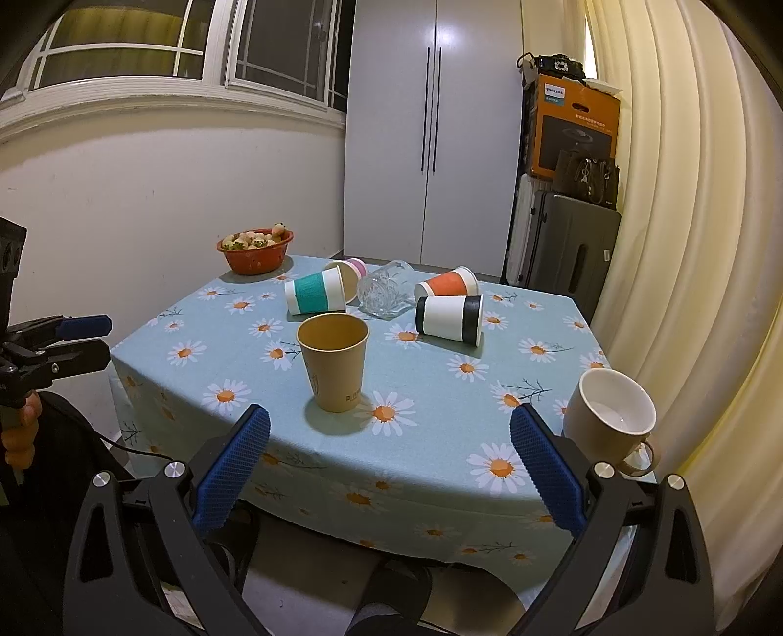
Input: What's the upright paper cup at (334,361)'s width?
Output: 5.7 cm
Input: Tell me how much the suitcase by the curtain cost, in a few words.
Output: Can't tell from the photo.
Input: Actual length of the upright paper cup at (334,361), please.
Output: 10.1 cm
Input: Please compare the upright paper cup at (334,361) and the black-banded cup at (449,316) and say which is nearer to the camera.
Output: the upright paper cup
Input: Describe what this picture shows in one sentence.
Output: A gripper's two jaws reach toward a table with a daisy-patterned cloth, which holds several paper cups, some lying on their sides, along with a clear container, a mug and a red basket, with a tall cabinet, stacked luggage and a curtain behind.
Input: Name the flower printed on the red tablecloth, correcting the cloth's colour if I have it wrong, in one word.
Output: Blue
